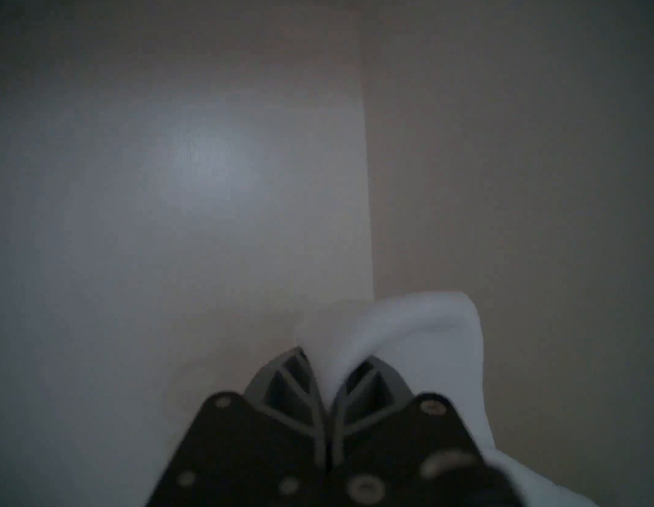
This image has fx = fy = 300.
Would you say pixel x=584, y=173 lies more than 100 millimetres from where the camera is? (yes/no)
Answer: Yes.
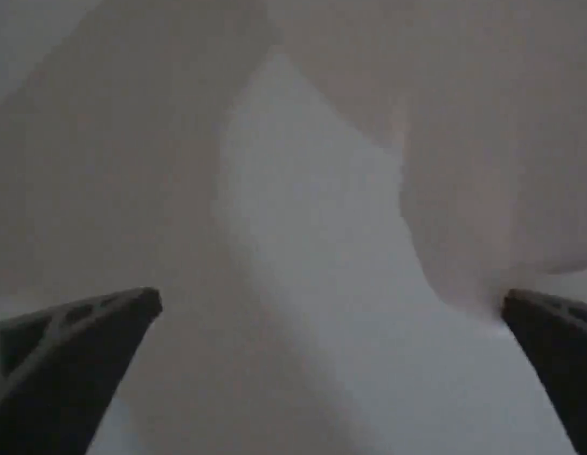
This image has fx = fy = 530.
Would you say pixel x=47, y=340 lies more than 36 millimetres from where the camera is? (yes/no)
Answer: Yes.
